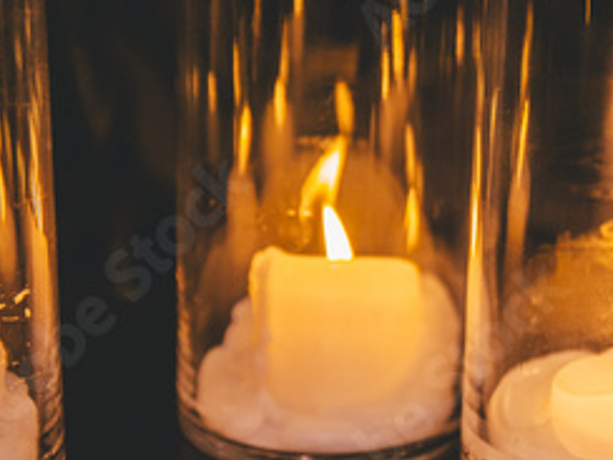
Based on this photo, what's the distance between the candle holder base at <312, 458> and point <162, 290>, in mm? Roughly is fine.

Roughly 140 millimeters.

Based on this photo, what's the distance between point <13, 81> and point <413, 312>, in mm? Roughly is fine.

Roughly 145 millimeters.

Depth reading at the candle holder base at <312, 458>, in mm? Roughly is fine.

Roughly 706 millimeters.

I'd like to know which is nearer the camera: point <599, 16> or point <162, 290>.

Point <599, 16>.

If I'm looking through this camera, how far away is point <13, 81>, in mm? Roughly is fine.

Roughly 647 millimeters.

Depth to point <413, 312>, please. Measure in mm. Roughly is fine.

Roughly 713 millimeters.

